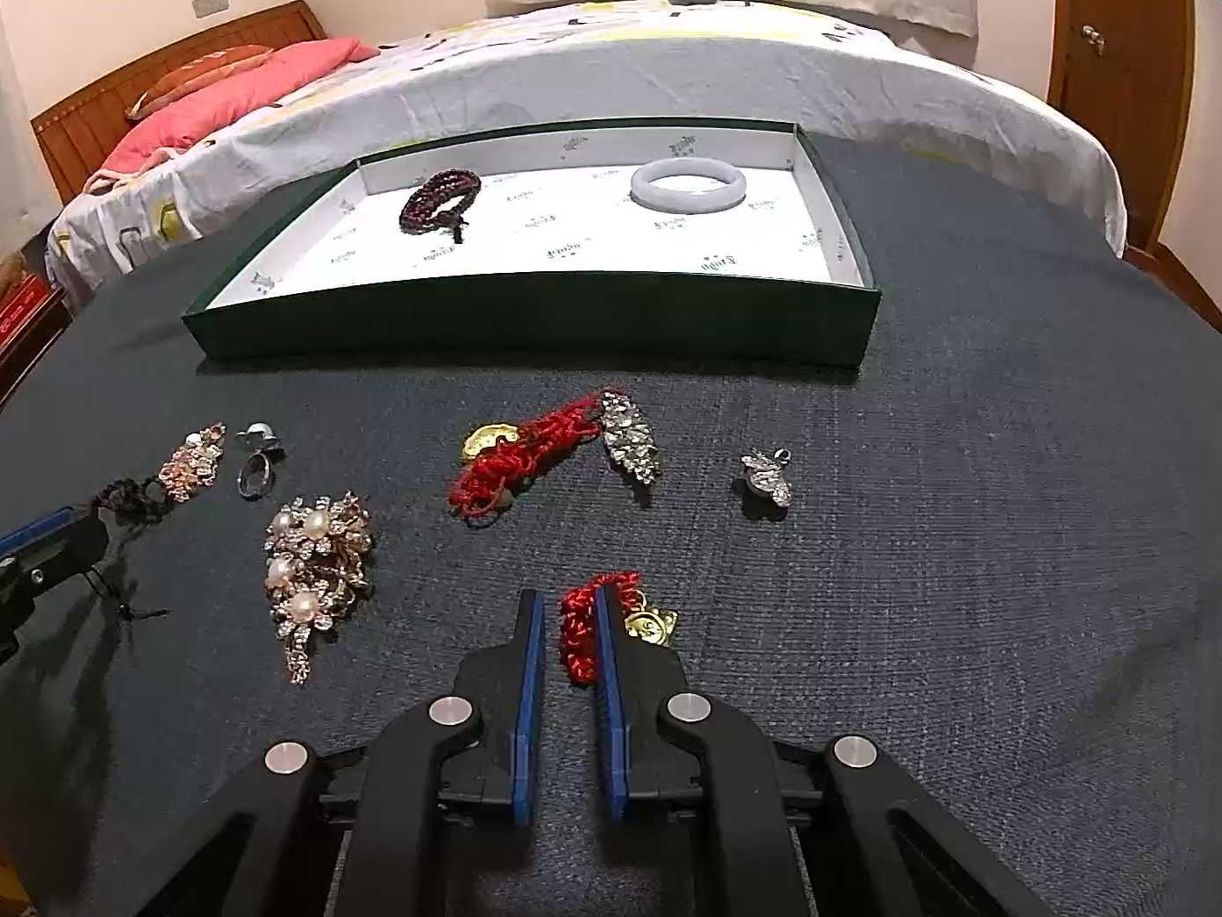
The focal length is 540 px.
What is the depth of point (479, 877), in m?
0.097
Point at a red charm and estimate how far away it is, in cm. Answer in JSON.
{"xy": [482, 491], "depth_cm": 16.0}
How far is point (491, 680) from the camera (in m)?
0.088
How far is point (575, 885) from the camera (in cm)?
9.4
